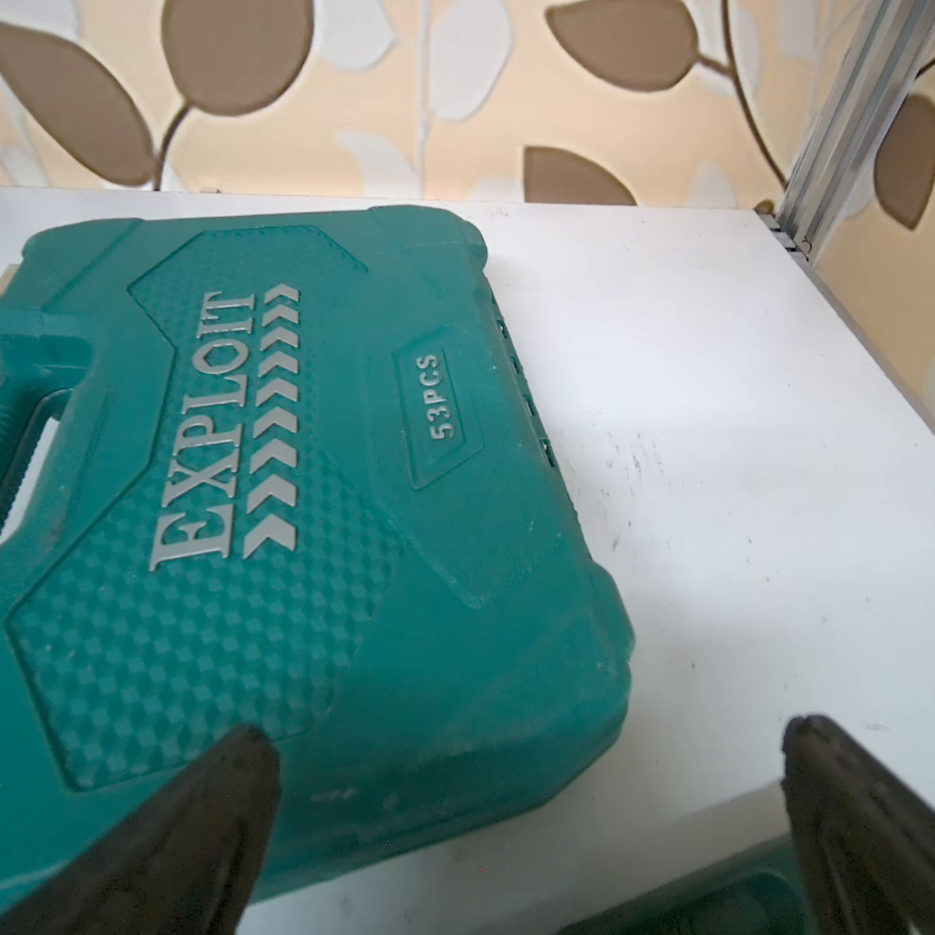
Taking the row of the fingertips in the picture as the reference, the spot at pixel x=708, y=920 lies below it.
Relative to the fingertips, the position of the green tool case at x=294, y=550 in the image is higher.
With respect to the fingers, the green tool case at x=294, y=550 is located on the left.
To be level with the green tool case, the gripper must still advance 2 inches.
